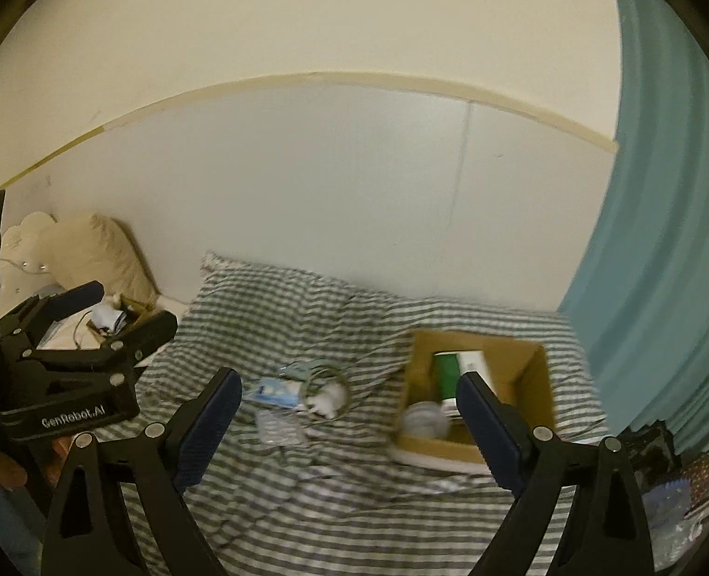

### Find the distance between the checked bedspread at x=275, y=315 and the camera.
53.1cm

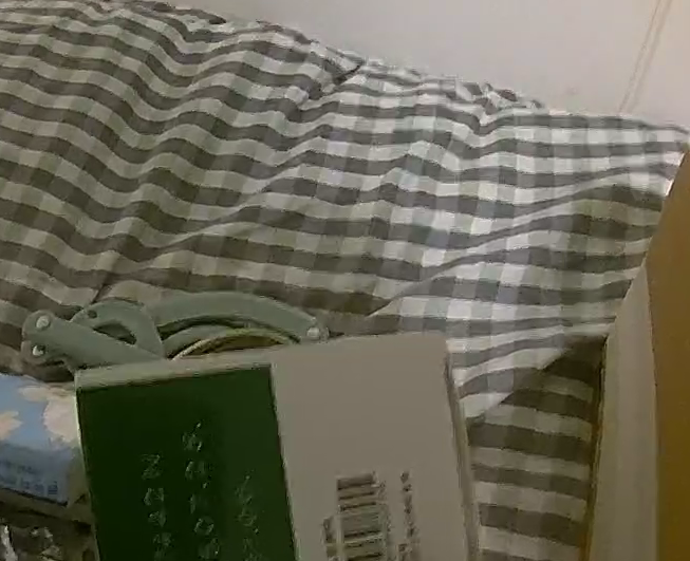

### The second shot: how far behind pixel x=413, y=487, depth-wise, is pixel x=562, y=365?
13.0cm

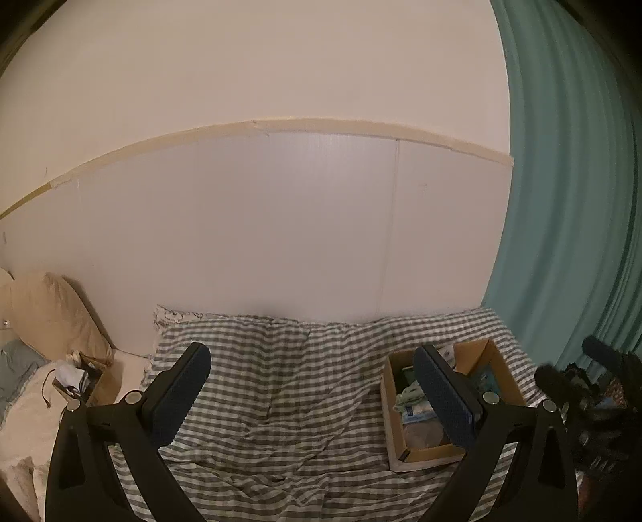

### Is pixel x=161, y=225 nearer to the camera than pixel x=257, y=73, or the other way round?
pixel x=257, y=73

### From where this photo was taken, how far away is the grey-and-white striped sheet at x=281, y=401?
38.6cm

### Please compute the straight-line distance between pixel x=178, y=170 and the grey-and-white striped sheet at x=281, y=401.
48.1cm

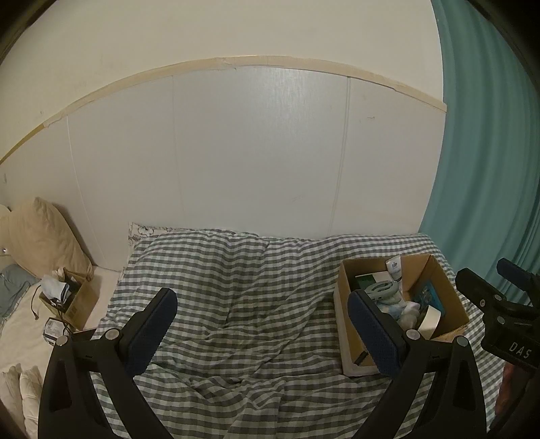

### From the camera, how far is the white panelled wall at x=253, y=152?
42.0cm

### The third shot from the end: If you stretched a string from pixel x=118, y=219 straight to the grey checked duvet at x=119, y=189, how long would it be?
1.7cm

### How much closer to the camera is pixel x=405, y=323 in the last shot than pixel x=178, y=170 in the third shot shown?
17.2cm

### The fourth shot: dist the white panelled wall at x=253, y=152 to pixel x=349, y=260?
28.6cm

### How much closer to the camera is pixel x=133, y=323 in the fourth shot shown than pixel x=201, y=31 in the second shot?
26.8cm

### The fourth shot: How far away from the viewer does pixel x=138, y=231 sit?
52.1cm

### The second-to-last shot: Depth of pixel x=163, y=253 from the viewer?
49.5cm

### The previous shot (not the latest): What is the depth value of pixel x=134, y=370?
54.2cm

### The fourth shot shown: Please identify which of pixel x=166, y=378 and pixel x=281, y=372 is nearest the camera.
pixel x=166, y=378

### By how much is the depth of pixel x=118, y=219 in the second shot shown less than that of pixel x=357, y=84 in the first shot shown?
11.2cm

